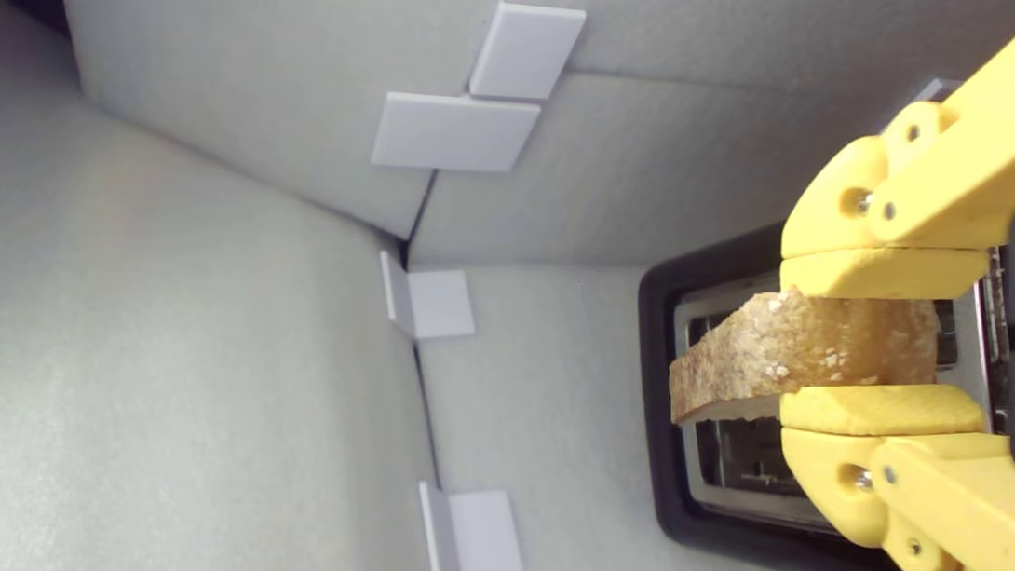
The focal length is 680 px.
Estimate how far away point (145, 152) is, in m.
0.499
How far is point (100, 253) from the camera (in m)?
0.428
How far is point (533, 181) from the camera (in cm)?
63.4
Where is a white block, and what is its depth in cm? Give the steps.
Position in the image: (451, 133)
Endpoints: (379, 128), (527, 137)
Apparent size = sqrt((527 - 379)^2 + (137 - 128)^2) = 148 px
Real size: about 12.5 cm
Depth = focal length * real size / apparent size = 680 * 12.5 / 148 = 57.4 cm
